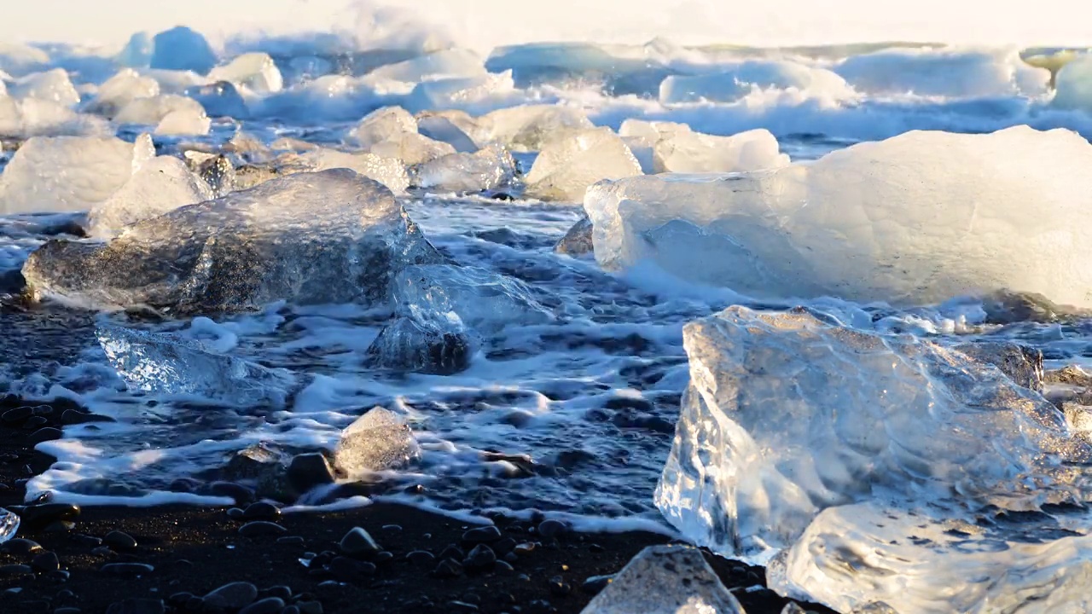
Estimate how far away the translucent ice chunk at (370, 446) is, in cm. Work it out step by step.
Opposite edges: (336, 470), (407, 423)
Physical span ≈ 20.5 cm
Span in the image = √((407 − 336)² + (470 − 423)²) = 85 px
Focal length ≈ 1090 px
Distance = focal length × physical span / span in the image = 1090 × 20.5 / 85 = 262.9 cm
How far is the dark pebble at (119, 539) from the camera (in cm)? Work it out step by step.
Opposite edges: (103, 537), (136, 545)
Physical span ≈ 6.7 cm
Span in the image = √((136 − 103)² + (545 − 537)²) = 34 px
Distance = focal length × physical span / span in the image = 1090 × 6.7 / 34 = 214.8 cm
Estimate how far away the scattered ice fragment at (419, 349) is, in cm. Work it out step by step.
Opposite edges: (373, 339), (471, 356)
Physical span ≈ 32.4 cm
Span in the image = √((471 − 373)² + (356 − 339)²) = 99 px
Distance = focal length × physical span / span in the image = 1090 × 32.4 / 99 = 356.7 cm
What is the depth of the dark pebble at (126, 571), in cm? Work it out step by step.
Opposite edges: (100, 569), (153, 569)
Physical span ≈ 10.0 cm
Span in the image = 153 − 100 = 53 px
Distance = focal length × physical span / span in the image = 1090 × 10.0 / 53 = 205.7 cm
